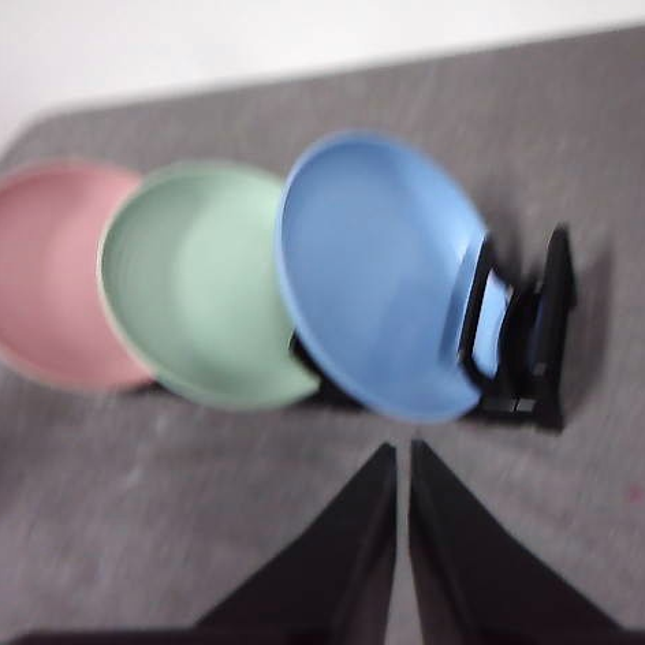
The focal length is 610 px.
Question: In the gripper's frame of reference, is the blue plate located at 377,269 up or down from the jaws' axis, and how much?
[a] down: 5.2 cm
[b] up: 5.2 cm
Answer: a

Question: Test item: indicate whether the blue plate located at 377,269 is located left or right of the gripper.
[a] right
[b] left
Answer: b

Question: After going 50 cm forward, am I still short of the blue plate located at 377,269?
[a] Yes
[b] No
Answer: b

